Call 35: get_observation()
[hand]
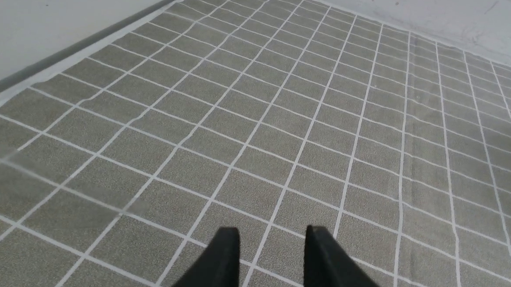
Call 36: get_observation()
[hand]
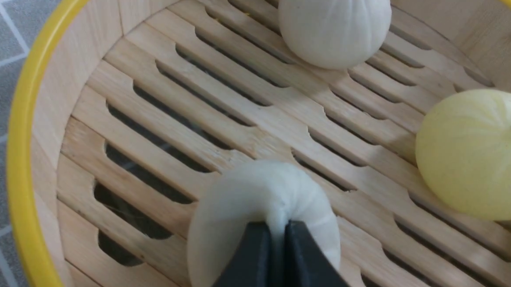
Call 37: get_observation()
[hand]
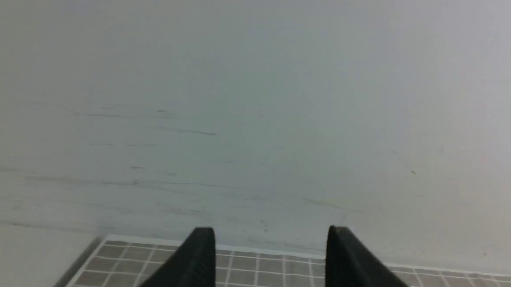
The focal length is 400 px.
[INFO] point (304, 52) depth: 0.525 m
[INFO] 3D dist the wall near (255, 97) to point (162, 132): 0.148 m
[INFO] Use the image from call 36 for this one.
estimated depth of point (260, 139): 0.176 m
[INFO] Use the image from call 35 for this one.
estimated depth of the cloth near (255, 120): 0.374 m
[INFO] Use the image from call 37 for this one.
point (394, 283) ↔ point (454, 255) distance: 0.655 m
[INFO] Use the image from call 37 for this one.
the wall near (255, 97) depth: 0.552 m
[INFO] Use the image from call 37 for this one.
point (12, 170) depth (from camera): 0.620 m
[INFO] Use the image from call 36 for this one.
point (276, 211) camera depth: 0.114 m
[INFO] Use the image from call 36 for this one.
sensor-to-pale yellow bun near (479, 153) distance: 0.159 m
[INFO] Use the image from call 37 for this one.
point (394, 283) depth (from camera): 0.083 m
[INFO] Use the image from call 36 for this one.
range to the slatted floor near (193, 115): 0.178 m
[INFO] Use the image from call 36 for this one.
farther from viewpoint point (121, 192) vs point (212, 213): Point (121, 192)
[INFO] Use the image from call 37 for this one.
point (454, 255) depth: 0.646 m
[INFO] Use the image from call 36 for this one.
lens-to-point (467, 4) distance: 0.198 m
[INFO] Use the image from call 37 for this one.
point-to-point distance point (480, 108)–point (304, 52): 0.260 m
